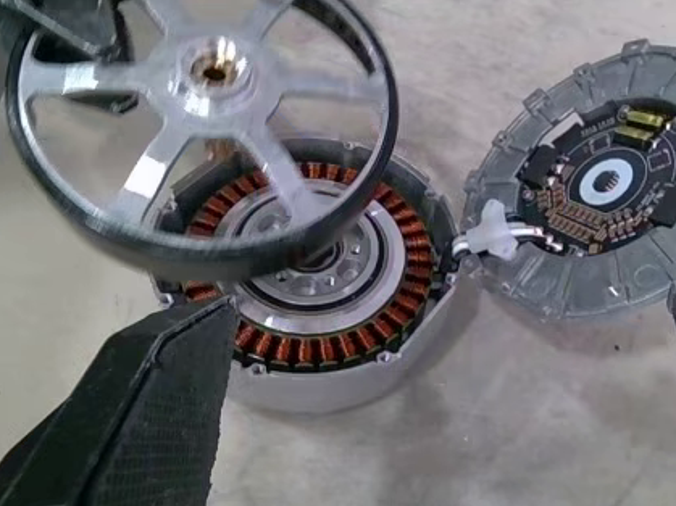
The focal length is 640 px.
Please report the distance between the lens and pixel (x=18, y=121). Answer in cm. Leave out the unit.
12.8
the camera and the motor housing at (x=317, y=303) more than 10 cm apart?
yep
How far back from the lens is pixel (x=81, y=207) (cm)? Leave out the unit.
12.6
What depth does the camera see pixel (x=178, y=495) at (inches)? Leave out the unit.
3.1
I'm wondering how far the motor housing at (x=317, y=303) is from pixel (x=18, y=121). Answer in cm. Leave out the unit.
9.1
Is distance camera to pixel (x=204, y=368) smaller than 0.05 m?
nope
